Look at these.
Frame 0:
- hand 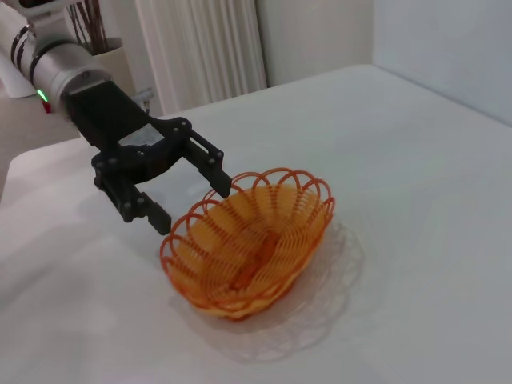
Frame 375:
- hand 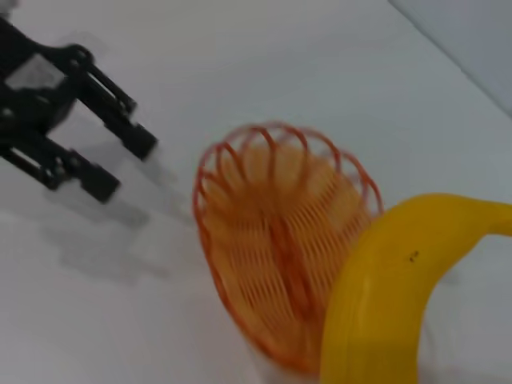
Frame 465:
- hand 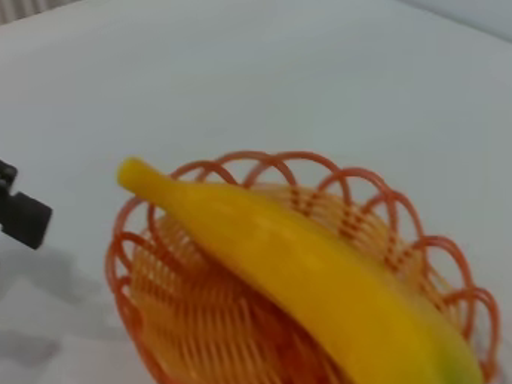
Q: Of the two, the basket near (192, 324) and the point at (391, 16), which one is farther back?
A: The point at (391, 16), by depth.
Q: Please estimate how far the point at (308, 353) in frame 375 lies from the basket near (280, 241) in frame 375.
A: About 7.8 cm apart.
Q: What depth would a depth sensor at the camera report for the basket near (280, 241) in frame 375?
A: Roughly 32.8 cm from the viewpoint.
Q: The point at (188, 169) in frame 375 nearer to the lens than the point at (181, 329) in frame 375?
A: No
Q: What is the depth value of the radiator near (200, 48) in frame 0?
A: I'd say 123.0 cm.
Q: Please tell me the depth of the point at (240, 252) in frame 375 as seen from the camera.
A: It's roughly 31.6 cm from the lens.
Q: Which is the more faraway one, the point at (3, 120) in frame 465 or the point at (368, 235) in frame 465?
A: The point at (3, 120) in frame 465, I'd say.
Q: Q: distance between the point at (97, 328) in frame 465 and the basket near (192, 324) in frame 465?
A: Approximately 4.8 cm.
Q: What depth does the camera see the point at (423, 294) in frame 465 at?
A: I'd say 33.4 cm.
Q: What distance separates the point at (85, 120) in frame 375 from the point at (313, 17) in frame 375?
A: They're about 26.7 cm apart.
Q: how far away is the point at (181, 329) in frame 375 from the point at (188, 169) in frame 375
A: ~12.7 cm
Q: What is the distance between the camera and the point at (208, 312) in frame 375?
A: That's 29.7 cm.
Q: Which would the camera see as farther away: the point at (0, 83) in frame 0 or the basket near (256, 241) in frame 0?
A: Farther: the point at (0, 83) in frame 0
